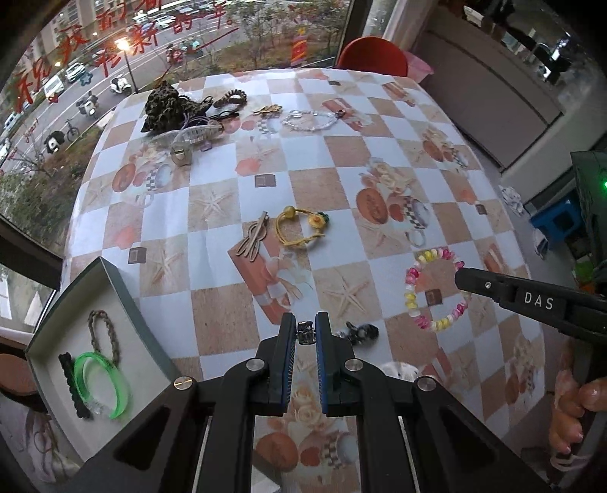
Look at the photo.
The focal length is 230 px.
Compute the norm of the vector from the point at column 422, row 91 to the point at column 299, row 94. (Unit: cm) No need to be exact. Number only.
34
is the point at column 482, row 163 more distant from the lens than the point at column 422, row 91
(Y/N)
Y
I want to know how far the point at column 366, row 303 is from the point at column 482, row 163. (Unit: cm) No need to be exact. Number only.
176
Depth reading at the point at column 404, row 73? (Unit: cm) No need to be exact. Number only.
73
